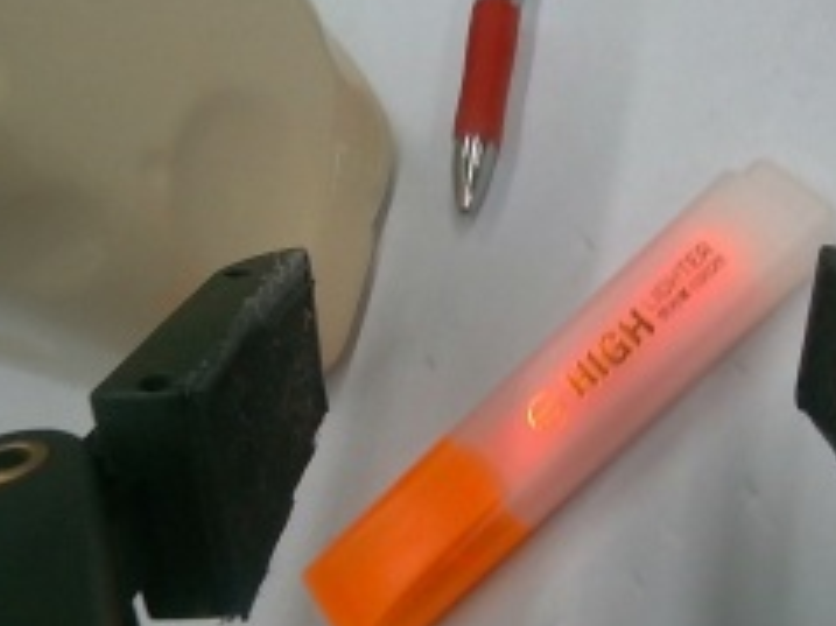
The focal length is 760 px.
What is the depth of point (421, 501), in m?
0.140
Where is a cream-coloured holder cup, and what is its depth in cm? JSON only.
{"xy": [85, 120], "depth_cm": 10.0}
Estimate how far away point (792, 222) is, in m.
0.139
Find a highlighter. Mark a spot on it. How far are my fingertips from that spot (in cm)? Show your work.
Where the fingertips would meet: pixel (559, 318), depth ≈ 10.8 cm
Highlighter: pixel (708, 278), depth ≈ 13.9 cm
Forward = object depth − fingertip depth = 13.9 − 10.8 = 3.1 cm
Right of the fingertips ≈ 2.9 cm
Down from the fingertips ≈ -0.9 cm
Total distance = √(forward² + right² + down²) = √(3.1² + 2.9² + (-0.9)²) = 4.3 cm
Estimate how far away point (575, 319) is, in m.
0.146
